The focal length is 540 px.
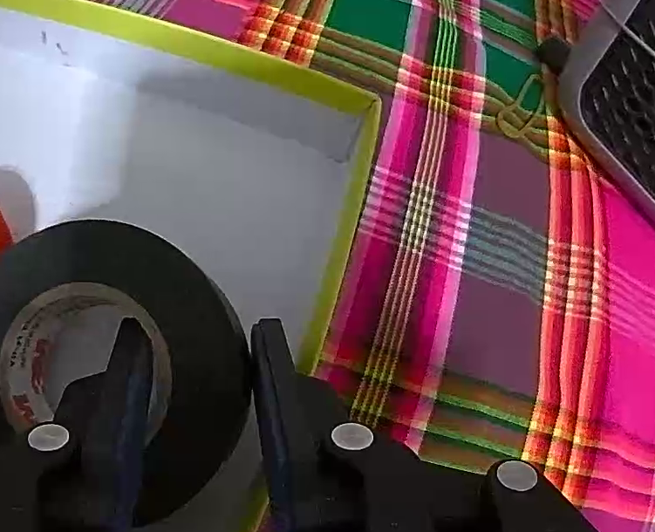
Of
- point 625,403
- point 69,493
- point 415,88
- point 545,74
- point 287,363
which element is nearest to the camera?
point 69,493

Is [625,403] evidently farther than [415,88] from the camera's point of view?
No

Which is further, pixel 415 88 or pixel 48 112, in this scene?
pixel 415 88

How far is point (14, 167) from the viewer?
15.1cm

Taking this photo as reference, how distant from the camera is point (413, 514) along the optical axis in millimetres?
70

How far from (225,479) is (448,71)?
0.611ft

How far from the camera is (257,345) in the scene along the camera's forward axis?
0.110 m

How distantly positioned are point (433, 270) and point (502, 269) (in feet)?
0.093

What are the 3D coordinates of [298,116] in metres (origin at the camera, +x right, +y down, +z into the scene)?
(-0.009, -0.049, 0.171)

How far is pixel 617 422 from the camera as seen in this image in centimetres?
17.5

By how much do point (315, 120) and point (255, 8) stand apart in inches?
3.17

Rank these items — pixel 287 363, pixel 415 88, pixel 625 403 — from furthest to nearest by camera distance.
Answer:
pixel 415 88, pixel 625 403, pixel 287 363

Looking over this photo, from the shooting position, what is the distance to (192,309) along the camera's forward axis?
10.5cm

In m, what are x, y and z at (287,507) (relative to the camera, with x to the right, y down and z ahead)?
(-0.004, 0.036, 0.076)

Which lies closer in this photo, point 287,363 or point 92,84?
point 287,363

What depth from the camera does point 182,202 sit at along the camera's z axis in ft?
0.534

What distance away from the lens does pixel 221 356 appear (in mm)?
105

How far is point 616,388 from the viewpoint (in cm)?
18.0

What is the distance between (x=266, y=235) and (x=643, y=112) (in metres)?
0.159

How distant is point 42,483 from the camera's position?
6.7 cm

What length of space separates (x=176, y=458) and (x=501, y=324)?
0.118 metres

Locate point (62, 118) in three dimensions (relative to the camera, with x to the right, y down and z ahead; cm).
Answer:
(-9.0, -5.0, 16.3)

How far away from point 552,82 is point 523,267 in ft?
0.369
